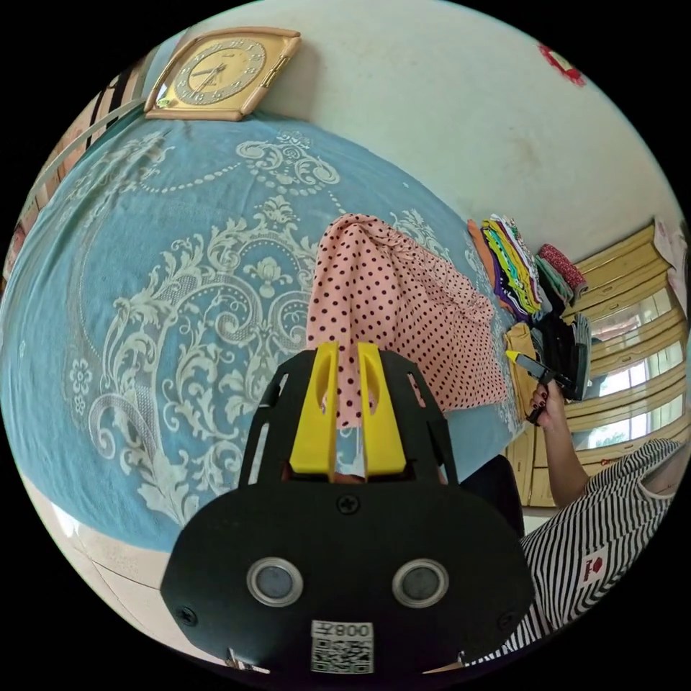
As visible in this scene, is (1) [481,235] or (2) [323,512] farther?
(1) [481,235]

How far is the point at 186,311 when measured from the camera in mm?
190

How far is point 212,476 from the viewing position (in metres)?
0.159

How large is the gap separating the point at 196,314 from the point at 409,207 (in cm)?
65.6

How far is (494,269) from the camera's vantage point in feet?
2.445

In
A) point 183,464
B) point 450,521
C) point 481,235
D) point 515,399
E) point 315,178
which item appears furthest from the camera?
point 481,235

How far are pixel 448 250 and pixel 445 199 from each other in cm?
42.5

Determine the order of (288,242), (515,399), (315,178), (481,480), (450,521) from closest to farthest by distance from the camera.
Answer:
(450,521) < (288,242) < (315,178) < (481,480) < (515,399)

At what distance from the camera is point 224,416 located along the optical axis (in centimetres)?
18.7

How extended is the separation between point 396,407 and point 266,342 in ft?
0.646

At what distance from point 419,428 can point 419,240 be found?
57.9 centimetres

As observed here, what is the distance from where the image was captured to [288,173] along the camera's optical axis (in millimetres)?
325

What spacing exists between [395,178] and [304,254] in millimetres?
582

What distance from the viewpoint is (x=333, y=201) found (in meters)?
0.365

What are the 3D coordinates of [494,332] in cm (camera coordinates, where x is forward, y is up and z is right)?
(61.7, 6.9, 52.9)

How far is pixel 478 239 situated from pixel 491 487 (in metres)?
1.044

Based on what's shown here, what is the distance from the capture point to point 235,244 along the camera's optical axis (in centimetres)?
24.0

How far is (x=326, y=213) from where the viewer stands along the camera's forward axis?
0.345 meters

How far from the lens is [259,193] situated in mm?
279

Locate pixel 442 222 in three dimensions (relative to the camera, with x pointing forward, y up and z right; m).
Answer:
(0.648, 0.509, 0.371)

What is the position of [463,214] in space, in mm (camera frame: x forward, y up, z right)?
(818, 723, 614)

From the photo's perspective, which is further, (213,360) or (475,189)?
(475,189)

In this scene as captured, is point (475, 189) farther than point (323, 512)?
Yes
